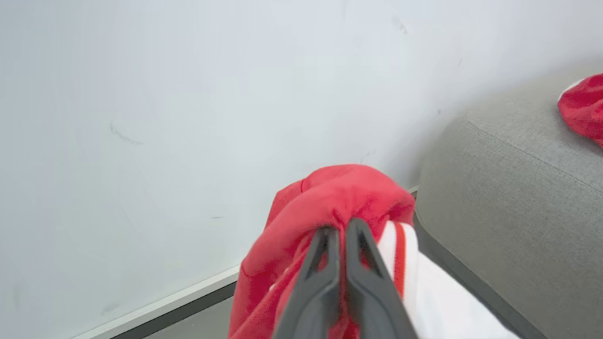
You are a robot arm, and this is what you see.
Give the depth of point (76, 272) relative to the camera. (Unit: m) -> 0.472 m.
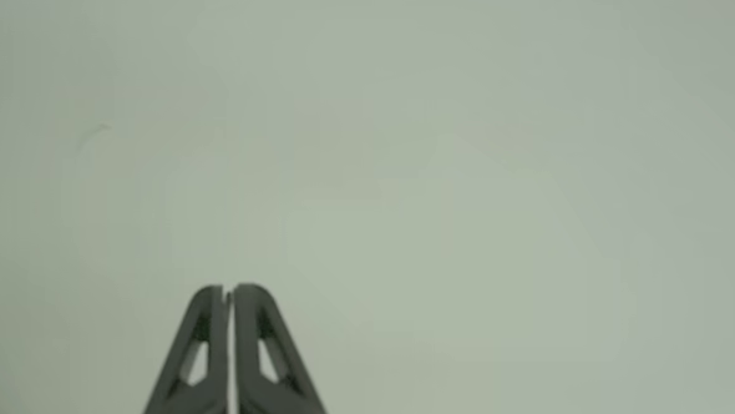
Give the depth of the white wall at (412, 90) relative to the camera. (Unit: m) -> 0.610 m.
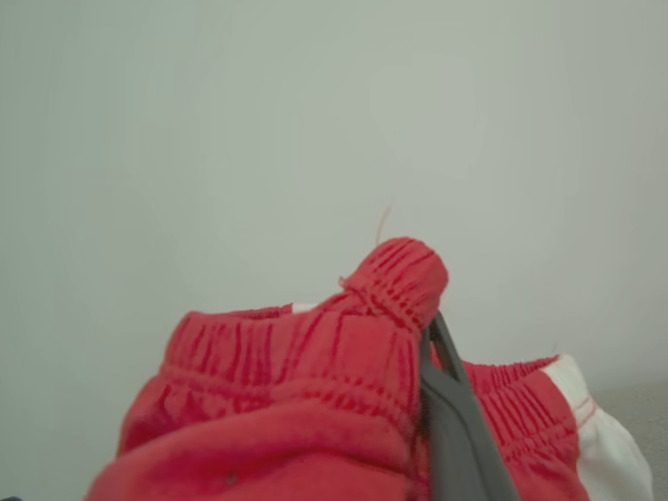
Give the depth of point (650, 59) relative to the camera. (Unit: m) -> 0.487 m.
